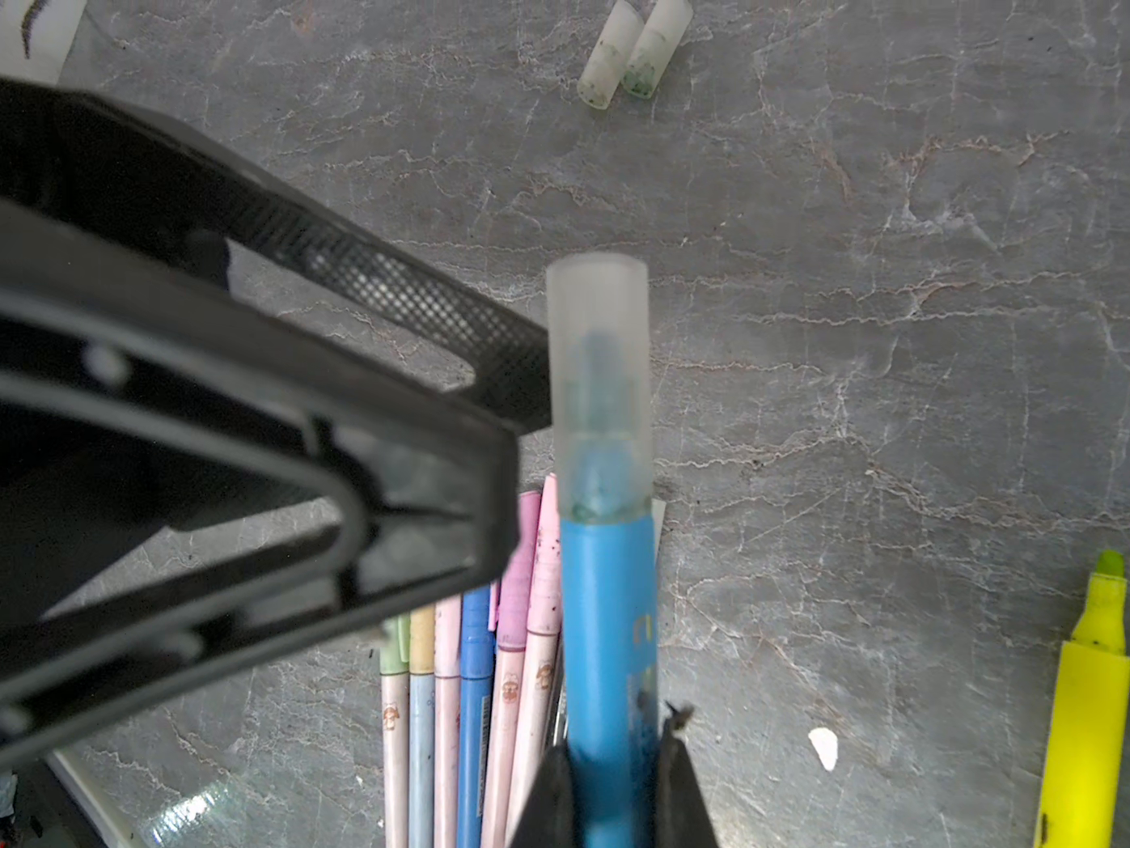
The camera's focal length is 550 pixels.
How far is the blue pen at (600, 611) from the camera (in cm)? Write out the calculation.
True size ≈ 1.4 cm
Edge pixels: (563, 613), (655, 610)
Apparent size = √((655 − 563)² + (613 − 610)²) = 92 px
Distance from the camera = focal length × true size / apparent size = 550 × 1.4 / 92 = 8.4 cm
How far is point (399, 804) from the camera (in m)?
0.228
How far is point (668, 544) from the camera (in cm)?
20.9
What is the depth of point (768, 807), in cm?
18.5
